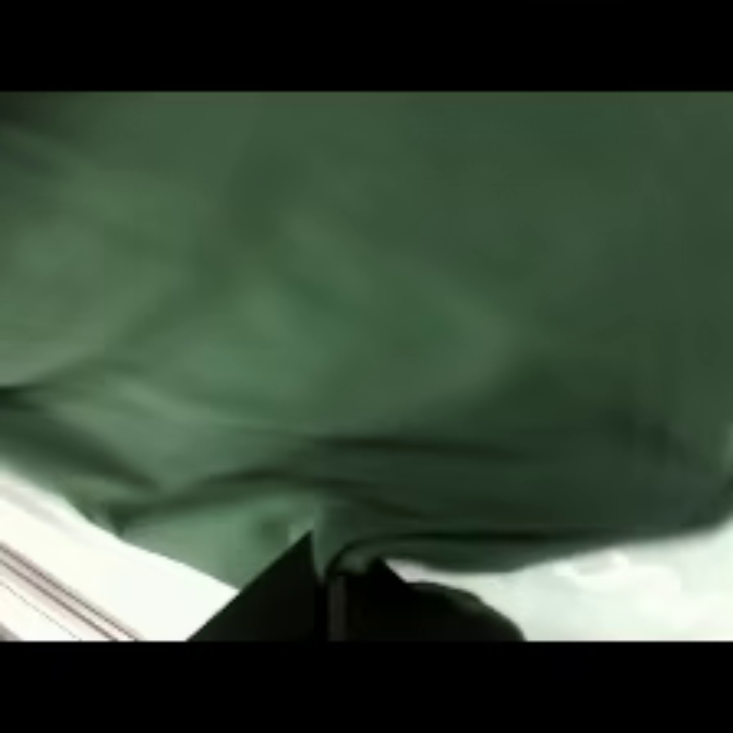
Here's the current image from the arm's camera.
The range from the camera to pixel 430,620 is 0.139 m.
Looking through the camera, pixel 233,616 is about 0.140 m away.
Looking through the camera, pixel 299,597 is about 0.149 m away.
